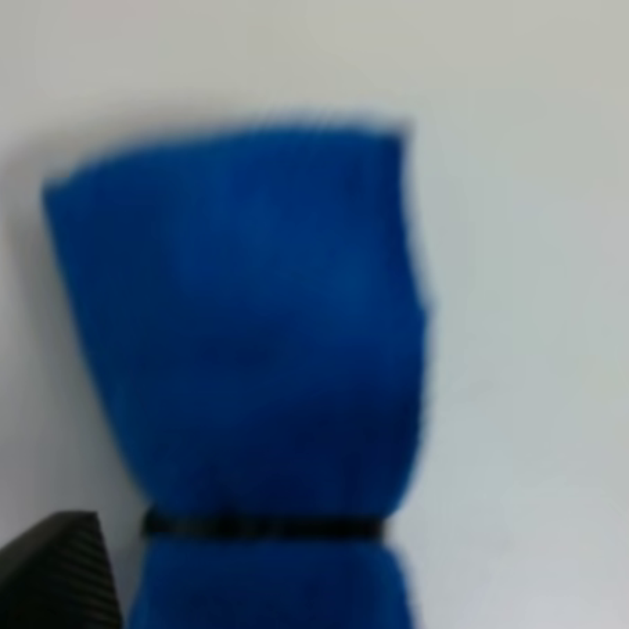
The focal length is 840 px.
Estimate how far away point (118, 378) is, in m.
0.19
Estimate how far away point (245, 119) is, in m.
0.21
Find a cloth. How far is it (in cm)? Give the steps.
Location: (245, 348)
Endpoints: (111, 424), (423, 386)
Size in the image = sqrt((423 - 111)^2 + (424 - 386)^2) = 314 px
Physical size: about 7.6 cm
Distance = focal length * physical size / size in the image = 840 * 7.6 / 314 = 20.3 cm
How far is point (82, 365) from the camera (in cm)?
19.2
